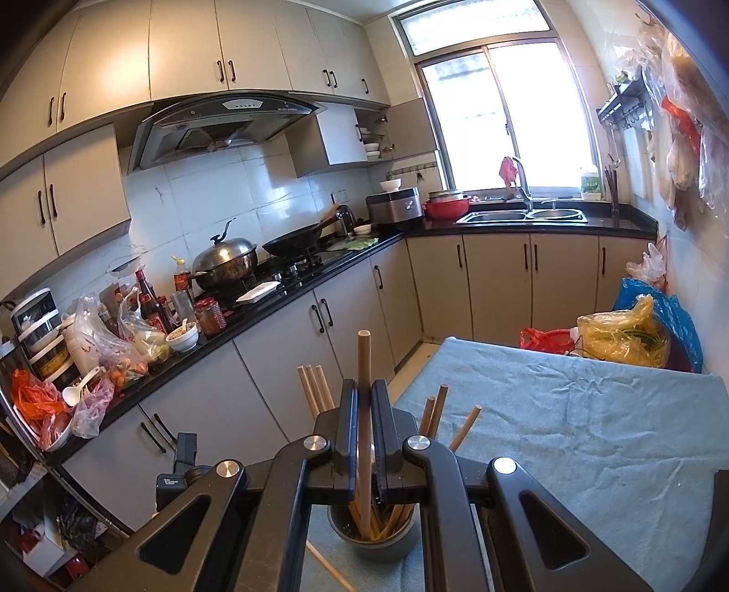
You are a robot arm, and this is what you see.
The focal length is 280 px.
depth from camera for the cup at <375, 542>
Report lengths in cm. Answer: About 18.4cm from the camera.
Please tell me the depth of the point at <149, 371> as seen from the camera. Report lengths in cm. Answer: The depth is 68.2cm.
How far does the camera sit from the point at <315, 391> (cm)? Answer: The point at <315, 391> sits about 24.1cm away.
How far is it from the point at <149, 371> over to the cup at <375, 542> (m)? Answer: Looks like 0.835m.
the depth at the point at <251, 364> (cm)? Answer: 92.3cm, roughly.
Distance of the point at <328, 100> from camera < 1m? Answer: nope
